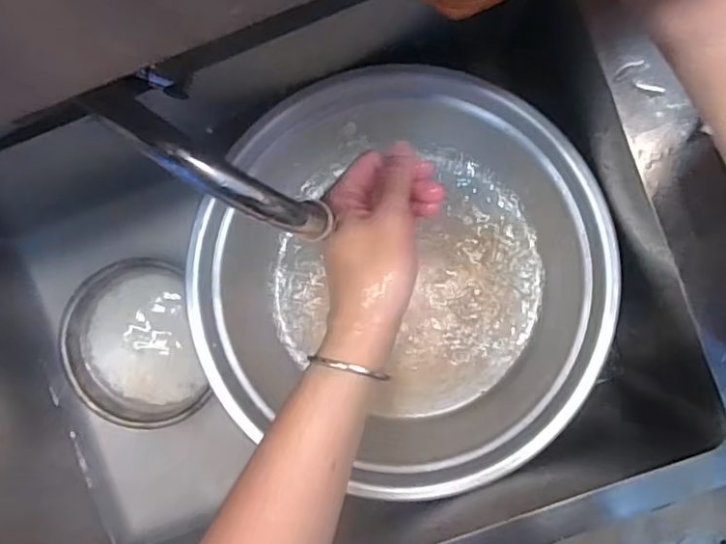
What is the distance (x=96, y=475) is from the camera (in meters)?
0.781

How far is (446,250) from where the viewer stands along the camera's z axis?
734mm

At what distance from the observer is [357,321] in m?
0.358

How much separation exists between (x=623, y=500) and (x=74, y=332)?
644 millimetres

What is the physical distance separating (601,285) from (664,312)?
0.070 m

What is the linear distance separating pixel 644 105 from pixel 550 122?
0.128 m

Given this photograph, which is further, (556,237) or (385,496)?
(556,237)

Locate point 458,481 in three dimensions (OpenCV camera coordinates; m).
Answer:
(0.094, 0.207, 0.572)

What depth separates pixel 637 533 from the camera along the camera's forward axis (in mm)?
476

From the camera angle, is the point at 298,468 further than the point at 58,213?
No

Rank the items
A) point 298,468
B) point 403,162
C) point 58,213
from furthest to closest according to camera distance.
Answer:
point 58,213 > point 403,162 > point 298,468

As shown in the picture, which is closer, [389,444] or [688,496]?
[688,496]

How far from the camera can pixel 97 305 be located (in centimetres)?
75.3

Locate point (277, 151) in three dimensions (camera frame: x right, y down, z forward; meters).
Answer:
(-0.092, -0.130, 0.635)

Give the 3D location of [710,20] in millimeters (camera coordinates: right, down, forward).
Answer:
(165, -120, 271)

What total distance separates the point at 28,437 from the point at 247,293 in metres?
0.335

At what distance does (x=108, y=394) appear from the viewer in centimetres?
75.4

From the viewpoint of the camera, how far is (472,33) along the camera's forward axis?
0.621 m

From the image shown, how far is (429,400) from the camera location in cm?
72.8

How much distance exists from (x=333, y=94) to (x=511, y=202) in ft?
0.851

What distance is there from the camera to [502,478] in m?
0.562

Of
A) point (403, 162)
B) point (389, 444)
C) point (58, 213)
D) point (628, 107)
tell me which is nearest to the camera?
point (403, 162)

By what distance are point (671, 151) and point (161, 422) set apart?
64.6 centimetres
